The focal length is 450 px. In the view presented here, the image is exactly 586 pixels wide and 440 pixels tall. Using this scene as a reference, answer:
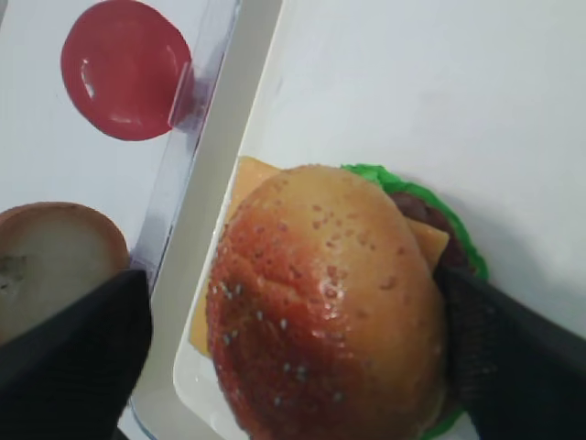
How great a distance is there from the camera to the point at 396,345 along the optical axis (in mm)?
97

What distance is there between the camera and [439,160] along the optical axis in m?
0.197

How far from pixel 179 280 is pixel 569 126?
0.679ft

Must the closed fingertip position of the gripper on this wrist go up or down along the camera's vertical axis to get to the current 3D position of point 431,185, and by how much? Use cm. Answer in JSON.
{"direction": "up", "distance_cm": 3.4}

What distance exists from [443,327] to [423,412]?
0.067ft

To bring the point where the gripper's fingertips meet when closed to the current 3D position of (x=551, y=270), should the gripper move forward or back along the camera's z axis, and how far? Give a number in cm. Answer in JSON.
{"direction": "forward", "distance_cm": 4.1}

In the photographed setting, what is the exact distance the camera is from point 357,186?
11.5 cm

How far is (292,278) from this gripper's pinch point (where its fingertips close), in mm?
21

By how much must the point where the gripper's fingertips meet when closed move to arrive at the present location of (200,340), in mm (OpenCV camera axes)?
(-41, 33, 71)

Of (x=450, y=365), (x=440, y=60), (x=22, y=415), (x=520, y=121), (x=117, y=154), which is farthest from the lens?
(x=117, y=154)

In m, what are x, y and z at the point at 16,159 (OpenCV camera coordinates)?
(-0.289, -0.047, 0.466)

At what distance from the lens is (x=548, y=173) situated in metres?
0.170

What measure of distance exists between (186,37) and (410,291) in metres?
0.288

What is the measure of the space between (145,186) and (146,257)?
2.15 inches

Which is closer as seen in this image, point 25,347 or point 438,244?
point 25,347

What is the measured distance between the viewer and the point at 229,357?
0.114m

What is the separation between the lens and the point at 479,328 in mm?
99

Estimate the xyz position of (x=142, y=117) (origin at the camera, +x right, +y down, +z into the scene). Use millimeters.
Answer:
(-93, -53, 273)

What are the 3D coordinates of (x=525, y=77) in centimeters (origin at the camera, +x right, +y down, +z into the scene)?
(9.2, -5.2, 18.2)

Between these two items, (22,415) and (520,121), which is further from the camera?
(520,121)

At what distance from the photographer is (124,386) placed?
4.18 inches

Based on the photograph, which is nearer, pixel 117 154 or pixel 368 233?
pixel 368 233

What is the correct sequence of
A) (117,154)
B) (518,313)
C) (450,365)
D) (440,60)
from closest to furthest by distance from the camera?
(518,313) → (450,365) → (440,60) → (117,154)

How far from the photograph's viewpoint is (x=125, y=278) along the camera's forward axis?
0.110m

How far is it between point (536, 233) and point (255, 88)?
6.78 inches

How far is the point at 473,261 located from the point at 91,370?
0.123m

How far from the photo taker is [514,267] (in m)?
0.171
